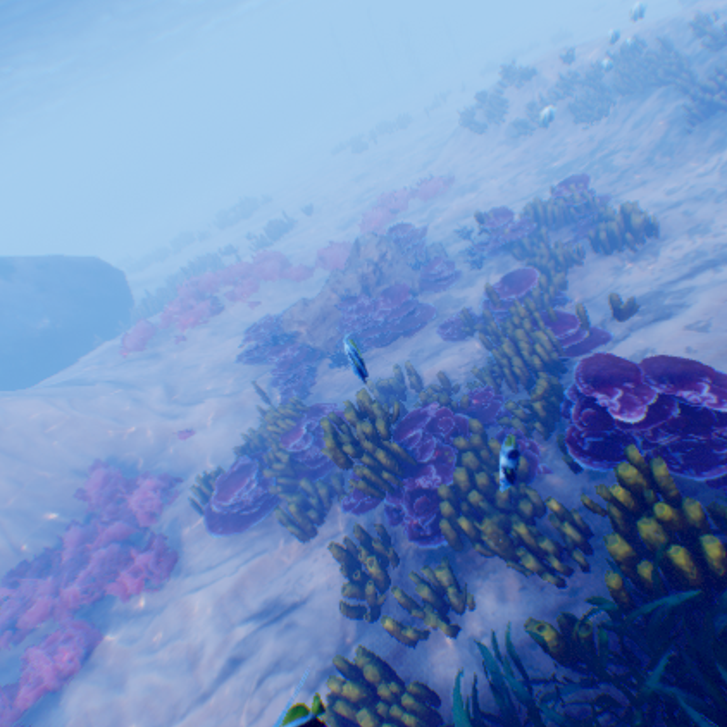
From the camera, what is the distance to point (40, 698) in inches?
357

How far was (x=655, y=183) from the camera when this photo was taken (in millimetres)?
13670

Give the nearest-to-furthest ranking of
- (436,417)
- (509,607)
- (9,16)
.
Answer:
1. (509,607)
2. (436,417)
3. (9,16)

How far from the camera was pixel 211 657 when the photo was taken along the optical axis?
8066 millimetres

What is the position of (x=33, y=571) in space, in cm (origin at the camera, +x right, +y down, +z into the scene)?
(-669, 426, 1152)

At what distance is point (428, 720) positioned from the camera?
5.14 m

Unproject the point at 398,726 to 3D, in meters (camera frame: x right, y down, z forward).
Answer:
(0.34, 3.38, 5.03)

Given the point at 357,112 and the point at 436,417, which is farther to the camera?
the point at 357,112

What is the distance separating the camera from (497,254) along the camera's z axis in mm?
14372

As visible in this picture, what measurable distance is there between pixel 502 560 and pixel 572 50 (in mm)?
21061

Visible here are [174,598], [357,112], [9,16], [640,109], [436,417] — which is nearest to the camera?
[436,417]

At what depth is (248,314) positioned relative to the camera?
18.6m

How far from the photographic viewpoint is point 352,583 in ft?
23.4

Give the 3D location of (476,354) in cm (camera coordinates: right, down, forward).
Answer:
(230, -18, 1096)

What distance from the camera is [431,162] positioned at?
26.1 meters

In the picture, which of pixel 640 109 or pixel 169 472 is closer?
pixel 169 472

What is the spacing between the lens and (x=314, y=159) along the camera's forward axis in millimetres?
46291

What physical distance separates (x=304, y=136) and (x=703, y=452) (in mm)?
67939

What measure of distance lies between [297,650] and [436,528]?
2.47m

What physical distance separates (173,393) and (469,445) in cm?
1068

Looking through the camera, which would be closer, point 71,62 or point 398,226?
point 398,226

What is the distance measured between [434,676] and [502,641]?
86 centimetres

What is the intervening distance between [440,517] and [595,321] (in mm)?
4726
